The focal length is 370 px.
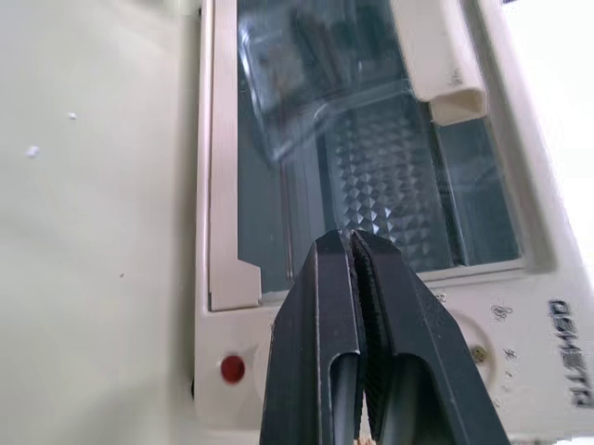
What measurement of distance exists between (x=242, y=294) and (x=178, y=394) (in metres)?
0.063

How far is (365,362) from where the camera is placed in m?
0.061

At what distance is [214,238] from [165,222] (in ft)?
0.135

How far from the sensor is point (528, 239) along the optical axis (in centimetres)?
13.9

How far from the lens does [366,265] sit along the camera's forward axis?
0.076m

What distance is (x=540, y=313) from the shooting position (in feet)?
0.421

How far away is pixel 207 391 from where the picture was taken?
0.166 metres

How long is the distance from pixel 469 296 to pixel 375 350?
0.088m

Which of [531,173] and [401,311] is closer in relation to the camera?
[401,311]

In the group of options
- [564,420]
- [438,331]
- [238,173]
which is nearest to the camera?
[438,331]

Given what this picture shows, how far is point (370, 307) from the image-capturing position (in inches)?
2.71

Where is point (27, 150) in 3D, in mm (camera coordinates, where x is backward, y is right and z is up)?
(-148, -109, 29)

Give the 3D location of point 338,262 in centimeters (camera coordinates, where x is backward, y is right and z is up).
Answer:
(-7.6, 0.9, -0.8)

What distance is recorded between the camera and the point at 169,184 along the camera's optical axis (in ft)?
0.715

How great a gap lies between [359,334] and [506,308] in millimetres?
96

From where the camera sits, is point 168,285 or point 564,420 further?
point 168,285

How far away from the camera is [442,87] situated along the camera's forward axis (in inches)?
6.10

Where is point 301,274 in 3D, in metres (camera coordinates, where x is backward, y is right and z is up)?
(-0.074, 0.002, -0.011)

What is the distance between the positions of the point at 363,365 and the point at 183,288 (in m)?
0.163

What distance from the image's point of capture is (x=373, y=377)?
0.213 feet

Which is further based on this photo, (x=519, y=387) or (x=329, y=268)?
(x=519, y=387)

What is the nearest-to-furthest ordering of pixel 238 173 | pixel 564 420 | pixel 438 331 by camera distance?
pixel 438 331 < pixel 564 420 < pixel 238 173
